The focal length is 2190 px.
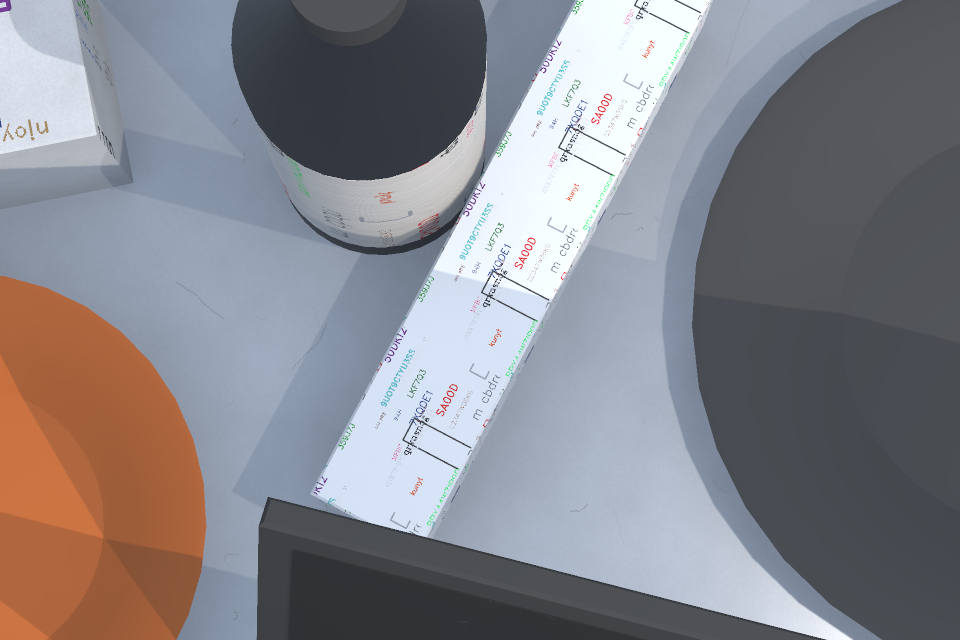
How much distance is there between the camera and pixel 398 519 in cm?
66.8

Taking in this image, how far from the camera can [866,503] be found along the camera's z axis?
0.708m

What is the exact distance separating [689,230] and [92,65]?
0.665 ft

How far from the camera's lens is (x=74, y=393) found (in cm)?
71.3

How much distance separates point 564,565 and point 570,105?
150 mm

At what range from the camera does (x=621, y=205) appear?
0.731 meters

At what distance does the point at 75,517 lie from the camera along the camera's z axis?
2.337 ft

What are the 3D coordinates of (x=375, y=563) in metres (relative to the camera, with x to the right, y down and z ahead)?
(-0.025, 0.058, 0.522)

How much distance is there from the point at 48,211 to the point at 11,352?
0.051 metres

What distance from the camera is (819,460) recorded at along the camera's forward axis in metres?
0.709

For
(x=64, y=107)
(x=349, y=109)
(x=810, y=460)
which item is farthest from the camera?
(x=810, y=460)

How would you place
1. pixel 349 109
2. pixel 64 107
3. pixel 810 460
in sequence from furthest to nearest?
pixel 810 460 > pixel 64 107 > pixel 349 109

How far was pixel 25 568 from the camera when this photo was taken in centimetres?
71.0

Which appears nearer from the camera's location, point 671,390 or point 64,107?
point 64,107

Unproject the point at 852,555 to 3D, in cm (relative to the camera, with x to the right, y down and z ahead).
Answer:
(11.9, 7.5, 70.1)

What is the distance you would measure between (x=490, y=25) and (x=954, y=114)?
0.518 feet

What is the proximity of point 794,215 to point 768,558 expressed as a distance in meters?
0.113

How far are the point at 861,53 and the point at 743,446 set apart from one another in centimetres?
13.6

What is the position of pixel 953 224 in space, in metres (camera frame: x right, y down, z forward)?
(0.157, -0.032, 0.726)

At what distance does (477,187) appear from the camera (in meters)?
0.683

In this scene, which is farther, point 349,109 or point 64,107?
point 64,107

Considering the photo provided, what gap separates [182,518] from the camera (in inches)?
27.46
